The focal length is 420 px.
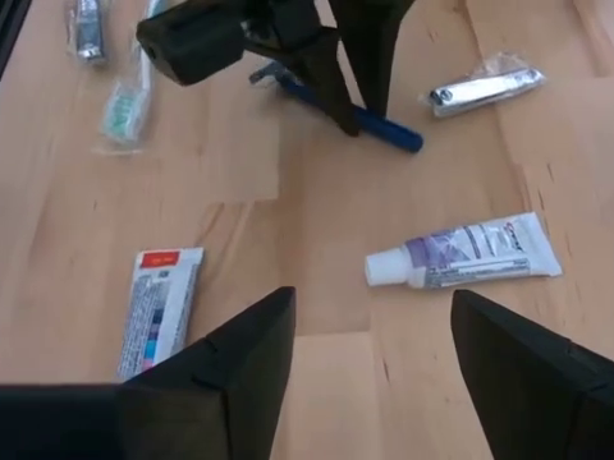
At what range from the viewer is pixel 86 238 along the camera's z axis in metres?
0.242

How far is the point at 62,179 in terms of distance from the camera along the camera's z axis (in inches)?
10.30

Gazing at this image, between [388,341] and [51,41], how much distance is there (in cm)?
31.9

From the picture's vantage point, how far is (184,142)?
265mm

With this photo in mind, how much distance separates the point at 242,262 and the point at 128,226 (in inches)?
2.78

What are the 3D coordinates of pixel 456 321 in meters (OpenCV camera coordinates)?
(0.037, 0.023, 0.100)

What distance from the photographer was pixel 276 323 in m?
0.086

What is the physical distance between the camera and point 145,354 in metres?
0.188

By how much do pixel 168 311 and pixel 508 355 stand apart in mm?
165

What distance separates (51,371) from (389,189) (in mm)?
195

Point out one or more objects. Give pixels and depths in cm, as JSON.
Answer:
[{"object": "blue-handled razor", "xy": [377, 125], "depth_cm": 24.7}, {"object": "purple-printed toothpaste tube", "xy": [462, 251], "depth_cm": 19.6}]

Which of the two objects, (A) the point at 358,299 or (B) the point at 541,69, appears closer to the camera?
(A) the point at 358,299

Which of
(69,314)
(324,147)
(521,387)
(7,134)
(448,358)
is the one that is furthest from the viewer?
(7,134)

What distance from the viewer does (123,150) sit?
10.52 inches

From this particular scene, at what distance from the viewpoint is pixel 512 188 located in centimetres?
22.7

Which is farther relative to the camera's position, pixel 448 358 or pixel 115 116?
pixel 115 116

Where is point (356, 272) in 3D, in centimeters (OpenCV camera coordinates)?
(2.6, 2.2, 21.6)

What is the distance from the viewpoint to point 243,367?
0.069m
